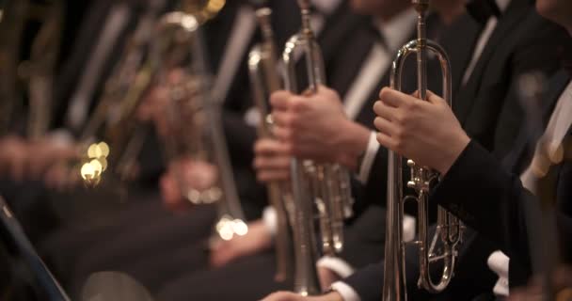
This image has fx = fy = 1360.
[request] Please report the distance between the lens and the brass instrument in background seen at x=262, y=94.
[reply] about 258 cm
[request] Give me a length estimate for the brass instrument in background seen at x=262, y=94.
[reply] about 51 cm
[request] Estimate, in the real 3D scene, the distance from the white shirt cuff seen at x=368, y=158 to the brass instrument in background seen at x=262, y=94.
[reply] about 42 cm
